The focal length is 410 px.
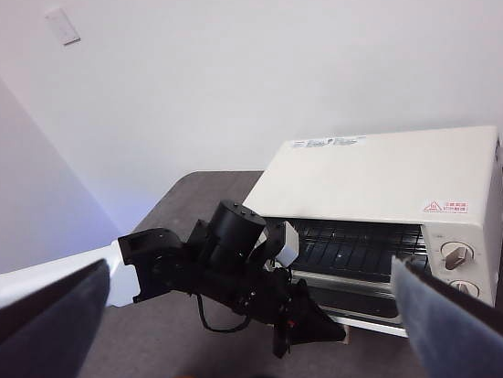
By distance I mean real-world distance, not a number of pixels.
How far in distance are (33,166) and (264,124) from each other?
960 mm

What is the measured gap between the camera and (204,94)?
1.067m

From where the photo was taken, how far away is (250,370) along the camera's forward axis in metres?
0.676

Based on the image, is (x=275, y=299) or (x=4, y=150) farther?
(x=4, y=150)

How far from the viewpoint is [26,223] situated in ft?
4.971

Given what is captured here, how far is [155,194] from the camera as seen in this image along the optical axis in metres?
1.509

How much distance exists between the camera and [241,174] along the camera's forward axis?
117.9 centimetres

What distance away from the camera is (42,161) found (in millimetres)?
1543

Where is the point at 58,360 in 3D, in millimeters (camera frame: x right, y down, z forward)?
(-46, 41, 100)

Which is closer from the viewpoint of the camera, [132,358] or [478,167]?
[478,167]

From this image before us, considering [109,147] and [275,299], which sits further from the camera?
[109,147]

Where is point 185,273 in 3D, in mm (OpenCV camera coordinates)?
(-72, 94, 454)

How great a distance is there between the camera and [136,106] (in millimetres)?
1219

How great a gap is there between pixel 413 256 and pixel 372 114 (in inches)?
13.93

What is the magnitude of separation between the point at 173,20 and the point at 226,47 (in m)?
0.143

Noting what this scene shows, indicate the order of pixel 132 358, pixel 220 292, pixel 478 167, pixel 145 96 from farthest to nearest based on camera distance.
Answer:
1. pixel 145 96
2. pixel 132 358
3. pixel 478 167
4. pixel 220 292

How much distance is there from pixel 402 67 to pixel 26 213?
4.475ft

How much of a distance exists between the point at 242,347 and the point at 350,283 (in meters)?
0.219

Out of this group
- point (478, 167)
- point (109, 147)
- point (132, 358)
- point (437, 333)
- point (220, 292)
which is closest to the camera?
point (437, 333)

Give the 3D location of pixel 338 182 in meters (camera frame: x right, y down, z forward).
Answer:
(0.136, -0.010, 0.637)

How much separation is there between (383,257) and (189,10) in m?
0.668

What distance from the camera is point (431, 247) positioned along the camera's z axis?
0.530 metres

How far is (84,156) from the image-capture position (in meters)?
1.544
